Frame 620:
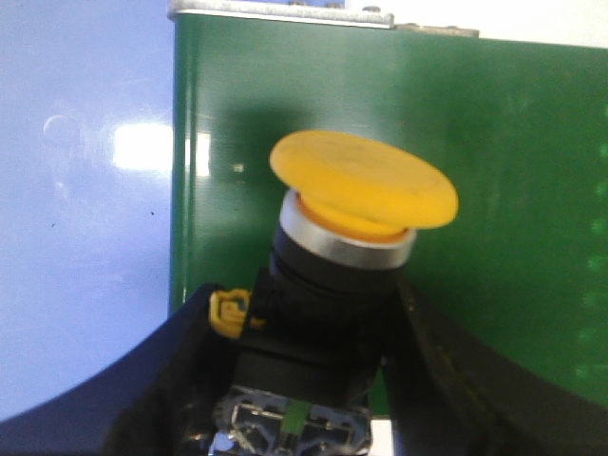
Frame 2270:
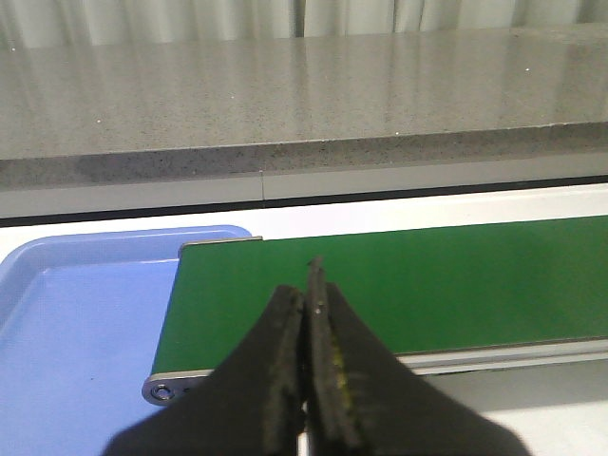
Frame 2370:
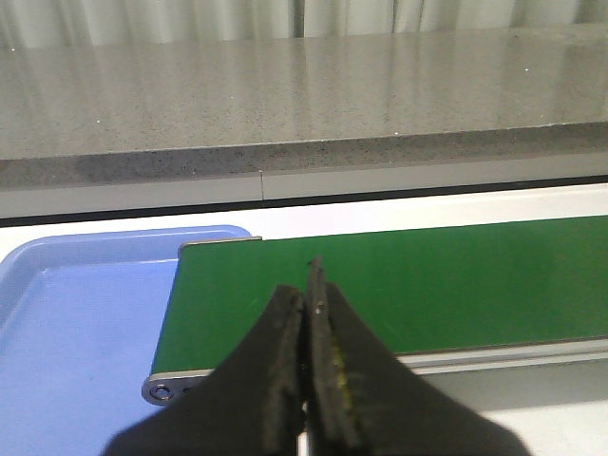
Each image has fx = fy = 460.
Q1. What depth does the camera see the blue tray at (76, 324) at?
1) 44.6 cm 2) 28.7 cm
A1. 1

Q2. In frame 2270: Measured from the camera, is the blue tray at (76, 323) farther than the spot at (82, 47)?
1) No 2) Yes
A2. 1

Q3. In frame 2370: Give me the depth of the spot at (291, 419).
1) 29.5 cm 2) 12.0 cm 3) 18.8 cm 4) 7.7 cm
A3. 4

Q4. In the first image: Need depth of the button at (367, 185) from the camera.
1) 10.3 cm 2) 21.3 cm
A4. 1

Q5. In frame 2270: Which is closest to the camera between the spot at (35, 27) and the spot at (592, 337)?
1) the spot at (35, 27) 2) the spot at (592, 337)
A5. 2

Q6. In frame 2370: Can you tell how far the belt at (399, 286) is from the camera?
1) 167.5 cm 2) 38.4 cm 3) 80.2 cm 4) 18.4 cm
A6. 2

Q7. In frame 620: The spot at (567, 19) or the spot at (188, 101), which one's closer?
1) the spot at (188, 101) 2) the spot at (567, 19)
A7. 1

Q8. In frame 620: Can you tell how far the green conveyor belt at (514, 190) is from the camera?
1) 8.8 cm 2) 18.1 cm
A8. 2

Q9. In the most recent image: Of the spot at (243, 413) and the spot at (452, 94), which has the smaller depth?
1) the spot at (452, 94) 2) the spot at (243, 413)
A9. 2

